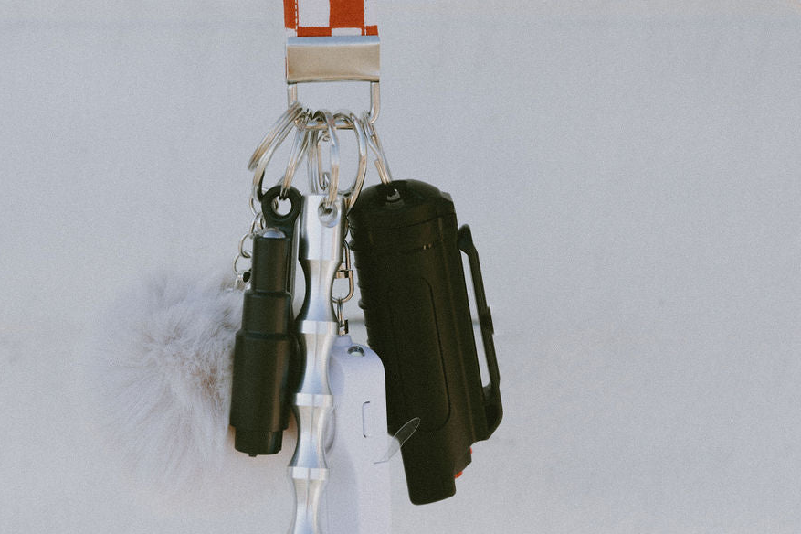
- the silver metal spike distance to camera: 0.308 m
- est. length of the black pepper spray canister near (426, 327): 0.095 m
- the black pepper spray canister near (426, 327) physical width: 0.037 m
- depth reading for the white fur pom pom: 0.317 m
- the white fur pom pom longest visible dimension: 0.068 m
